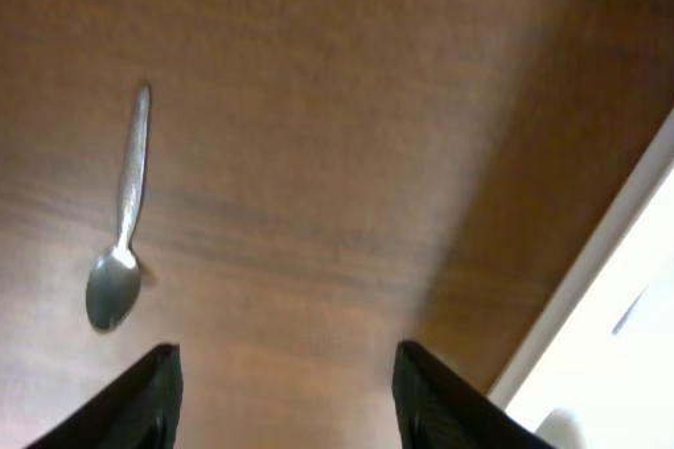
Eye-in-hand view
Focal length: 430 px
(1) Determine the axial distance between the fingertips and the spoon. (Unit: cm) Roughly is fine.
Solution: 12
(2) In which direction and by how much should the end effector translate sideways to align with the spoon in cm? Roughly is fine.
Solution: left 9
